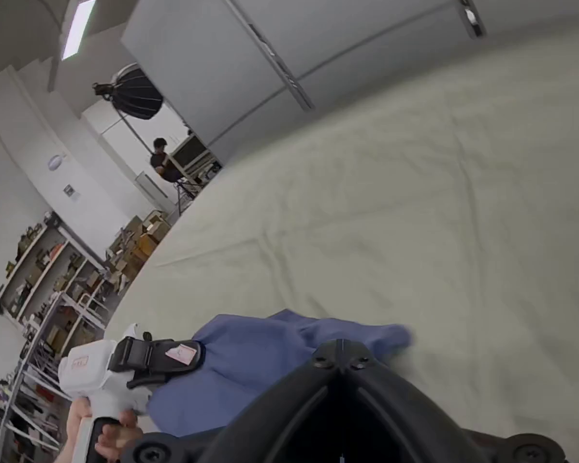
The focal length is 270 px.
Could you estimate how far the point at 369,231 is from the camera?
30.8 cm

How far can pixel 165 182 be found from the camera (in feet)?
17.512

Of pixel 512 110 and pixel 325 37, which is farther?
pixel 325 37

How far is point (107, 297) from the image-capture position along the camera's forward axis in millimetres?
4856

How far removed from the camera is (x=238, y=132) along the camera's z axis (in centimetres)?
186.3

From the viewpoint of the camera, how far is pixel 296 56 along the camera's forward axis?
4.287 ft

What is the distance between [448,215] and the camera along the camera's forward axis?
0.243 metres

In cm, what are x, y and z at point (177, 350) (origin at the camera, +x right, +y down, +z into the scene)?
(-11.9, 11.9, 25.3)

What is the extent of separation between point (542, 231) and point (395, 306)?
14.7cm

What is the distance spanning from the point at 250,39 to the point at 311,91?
1.580 ft

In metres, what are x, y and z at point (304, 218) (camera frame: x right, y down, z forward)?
(0.023, -0.020, 0.428)

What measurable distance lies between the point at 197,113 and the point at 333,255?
6.403 feet

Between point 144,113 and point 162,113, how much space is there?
297.3 centimetres

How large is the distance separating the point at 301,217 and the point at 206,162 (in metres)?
4.134

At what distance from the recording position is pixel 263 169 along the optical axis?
0.787m

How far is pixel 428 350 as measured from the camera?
0.574 feet

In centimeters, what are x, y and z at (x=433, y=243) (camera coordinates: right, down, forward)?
(13.6, 1.1, 23.6)

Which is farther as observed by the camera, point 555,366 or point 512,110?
point 512,110

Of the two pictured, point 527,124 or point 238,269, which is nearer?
point 527,124

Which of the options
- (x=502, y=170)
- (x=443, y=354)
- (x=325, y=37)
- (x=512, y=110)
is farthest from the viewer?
(x=325, y=37)

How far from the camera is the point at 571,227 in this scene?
0.455ft

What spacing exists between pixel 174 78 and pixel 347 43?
1.268 metres

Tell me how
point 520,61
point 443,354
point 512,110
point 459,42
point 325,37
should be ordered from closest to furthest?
point 443,354, point 512,110, point 520,61, point 459,42, point 325,37
